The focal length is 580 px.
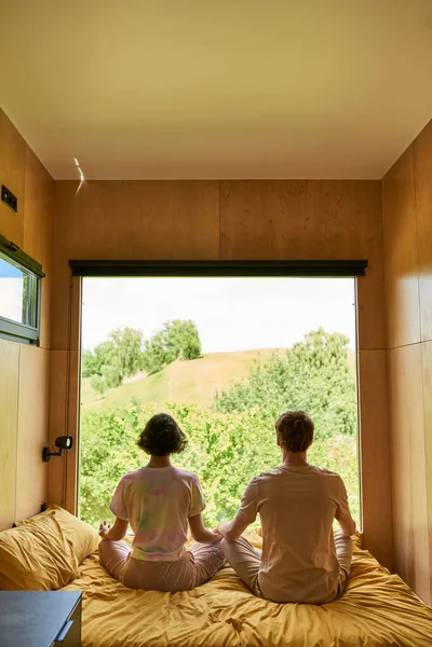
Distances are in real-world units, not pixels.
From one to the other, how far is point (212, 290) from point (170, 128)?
1109 mm

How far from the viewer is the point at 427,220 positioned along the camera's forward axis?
300 centimetres

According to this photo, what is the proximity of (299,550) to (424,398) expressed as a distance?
1.08 meters

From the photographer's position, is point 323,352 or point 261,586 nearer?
point 261,586

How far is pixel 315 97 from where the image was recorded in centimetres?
273

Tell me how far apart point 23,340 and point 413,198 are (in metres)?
2.29

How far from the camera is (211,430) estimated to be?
368cm

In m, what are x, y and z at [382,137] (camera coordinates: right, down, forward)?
(0.91, -1.02, 3.15)

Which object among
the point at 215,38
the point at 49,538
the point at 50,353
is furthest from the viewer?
the point at 50,353

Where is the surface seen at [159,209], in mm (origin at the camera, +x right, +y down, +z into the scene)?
(-370, -743, 3758)

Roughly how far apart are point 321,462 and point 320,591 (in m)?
1.27

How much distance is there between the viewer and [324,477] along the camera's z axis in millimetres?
2535

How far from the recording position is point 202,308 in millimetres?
3760

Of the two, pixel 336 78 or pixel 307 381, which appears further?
pixel 307 381

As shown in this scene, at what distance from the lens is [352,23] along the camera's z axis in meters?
2.17

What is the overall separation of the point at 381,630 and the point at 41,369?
2.30 metres

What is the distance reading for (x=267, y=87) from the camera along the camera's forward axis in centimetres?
263

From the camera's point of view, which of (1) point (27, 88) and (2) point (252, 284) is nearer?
(1) point (27, 88)

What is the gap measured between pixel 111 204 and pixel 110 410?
1342mm

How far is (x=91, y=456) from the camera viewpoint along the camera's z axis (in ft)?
12.0

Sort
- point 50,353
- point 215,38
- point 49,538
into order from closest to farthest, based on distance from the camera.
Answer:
point 215,38 → point 49,538 → point 50,353

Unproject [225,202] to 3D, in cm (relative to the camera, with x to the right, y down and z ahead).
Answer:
(6, -79, 376)

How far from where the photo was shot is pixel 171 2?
206 centimetres
